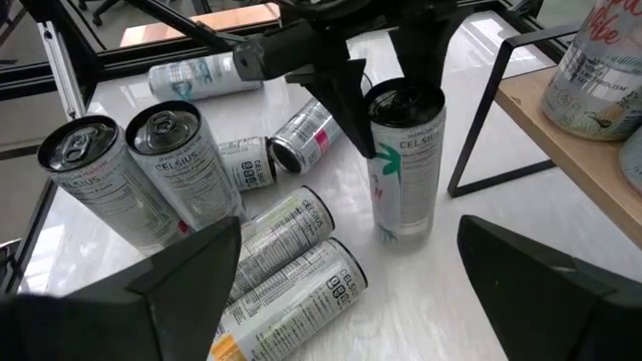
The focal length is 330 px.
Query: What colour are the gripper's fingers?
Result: They are black.
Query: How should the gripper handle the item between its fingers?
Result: Grip it gently around the sides near the top and keep it upright so it doesn't dent or tip.
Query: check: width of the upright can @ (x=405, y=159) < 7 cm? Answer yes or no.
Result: Yes.
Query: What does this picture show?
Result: A black gripper is reaching down to a standing drink can on a white surface, with more cans standing and lying around it and a shelf at the right.
